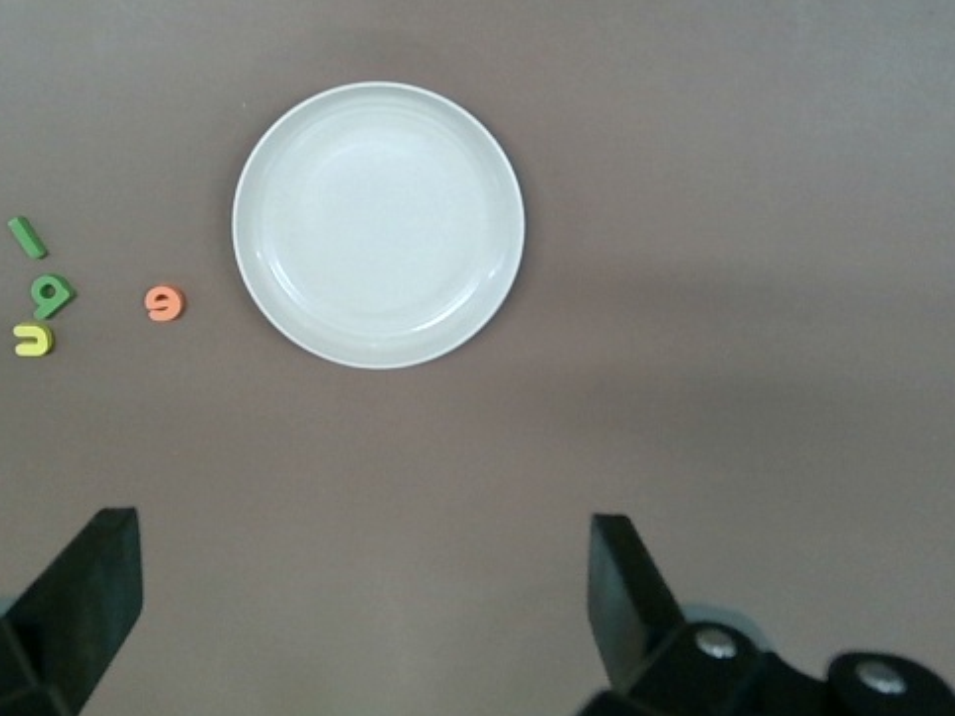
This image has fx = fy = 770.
> What does the beige plate measure across, in centimetres? Tell me briefly.
The true width of the beige plate is 20.0 cm.
> At what distance from the camera does the beige plate appear, in centimetres? Tell me briefly.
From where the picture was taken, the beige plate is about 54.1 cm away.
